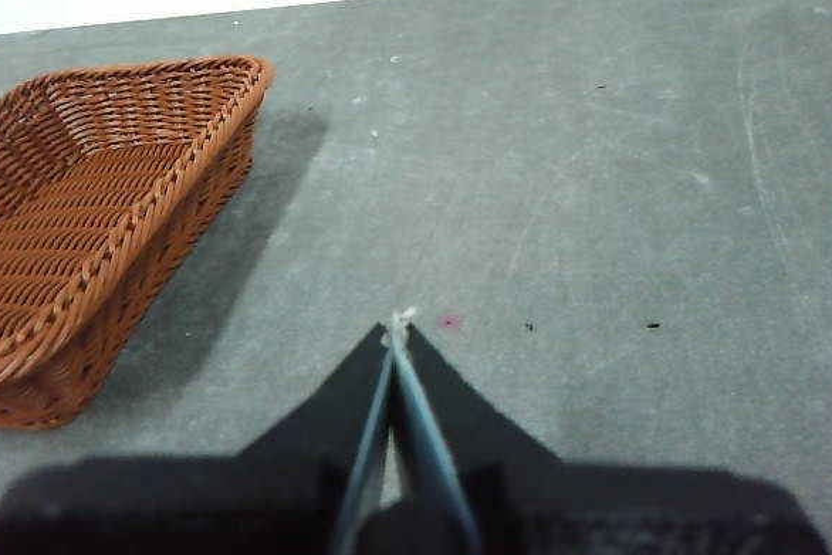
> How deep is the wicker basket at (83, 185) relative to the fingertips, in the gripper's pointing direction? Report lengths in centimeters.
30.0 cm or so.
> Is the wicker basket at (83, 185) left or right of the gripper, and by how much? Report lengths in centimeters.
For the wicker basket at (83, 185): 21.6 cm to the left.
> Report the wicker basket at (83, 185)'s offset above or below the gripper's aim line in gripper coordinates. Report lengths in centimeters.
The gripper's vertical error to the wicker basket at (83, 185), expressed in its own frame, is 6.9 cm down.
